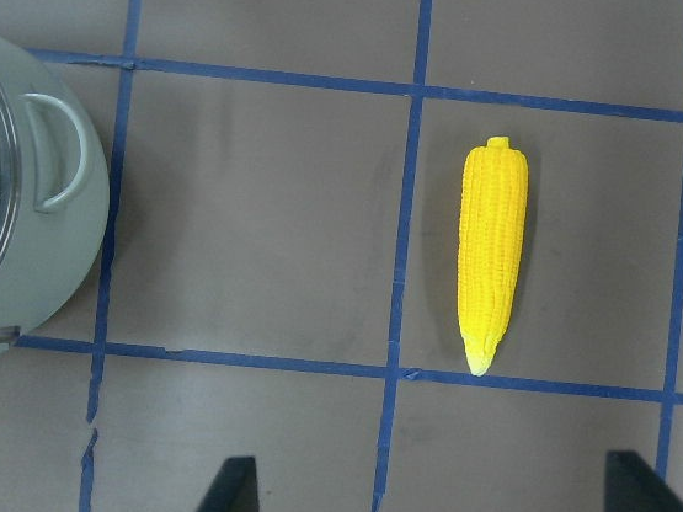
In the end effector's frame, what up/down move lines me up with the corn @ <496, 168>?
10.0 centimeters up

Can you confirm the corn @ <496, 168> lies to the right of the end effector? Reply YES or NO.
YES

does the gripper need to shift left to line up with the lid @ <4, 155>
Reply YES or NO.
YES

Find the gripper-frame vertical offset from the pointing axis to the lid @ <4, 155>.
10.2 centimeters up

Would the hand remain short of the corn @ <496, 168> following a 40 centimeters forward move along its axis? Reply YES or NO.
NO

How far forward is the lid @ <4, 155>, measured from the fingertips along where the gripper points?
19.3 centimeters

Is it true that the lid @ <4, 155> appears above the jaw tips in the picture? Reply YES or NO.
YES

